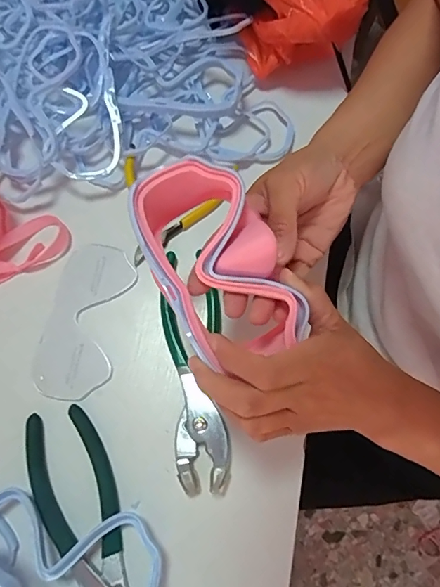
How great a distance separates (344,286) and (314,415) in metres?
0.23

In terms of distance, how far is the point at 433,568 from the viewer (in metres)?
0.99

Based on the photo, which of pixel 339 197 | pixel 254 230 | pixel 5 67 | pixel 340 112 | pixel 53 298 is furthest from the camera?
pixel 5 67

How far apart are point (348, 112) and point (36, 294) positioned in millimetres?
311

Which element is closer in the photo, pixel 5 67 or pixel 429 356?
pixel 429 356

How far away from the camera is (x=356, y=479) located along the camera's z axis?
0.60 m

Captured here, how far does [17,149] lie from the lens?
460 mm

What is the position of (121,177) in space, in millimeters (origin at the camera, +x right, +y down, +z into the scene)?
(-95, -113, 437)

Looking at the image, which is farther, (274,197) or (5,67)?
(5,67)

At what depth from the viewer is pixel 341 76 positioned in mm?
465

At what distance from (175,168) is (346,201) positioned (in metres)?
0.13

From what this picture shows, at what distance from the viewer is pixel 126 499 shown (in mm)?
351

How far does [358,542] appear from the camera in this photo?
102.3 cm

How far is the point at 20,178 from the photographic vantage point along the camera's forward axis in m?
0.43

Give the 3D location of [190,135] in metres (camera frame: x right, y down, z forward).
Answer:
(-0.030, -0.163, 0.456)

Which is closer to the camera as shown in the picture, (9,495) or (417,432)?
(417,432)

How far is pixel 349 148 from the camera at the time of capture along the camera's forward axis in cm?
32.4

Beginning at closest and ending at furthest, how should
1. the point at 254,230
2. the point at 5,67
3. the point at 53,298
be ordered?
the point at 254,230 < the point at 53,298 < the point at 5,67

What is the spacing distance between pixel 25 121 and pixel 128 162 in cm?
11.0

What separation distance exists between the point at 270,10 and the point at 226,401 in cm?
38.7

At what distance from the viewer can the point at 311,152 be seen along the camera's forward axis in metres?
0.32

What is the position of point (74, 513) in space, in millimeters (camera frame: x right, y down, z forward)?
(-110, 167, 348)

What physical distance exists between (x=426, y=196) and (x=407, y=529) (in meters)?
1.01
